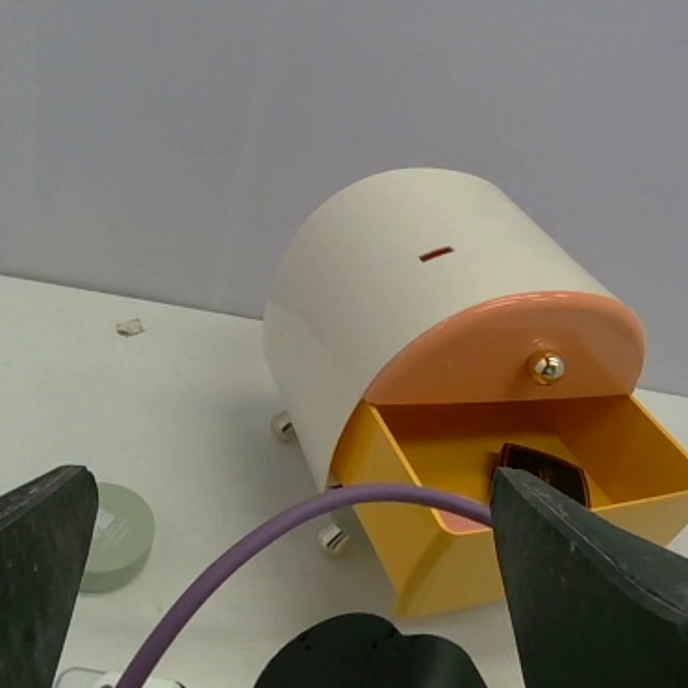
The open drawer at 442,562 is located 262mm from the end effector's fingertips.
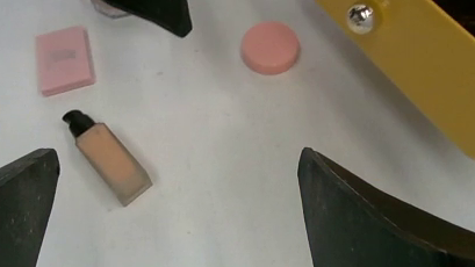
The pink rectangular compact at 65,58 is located 350mm from the end effector's fingertips.
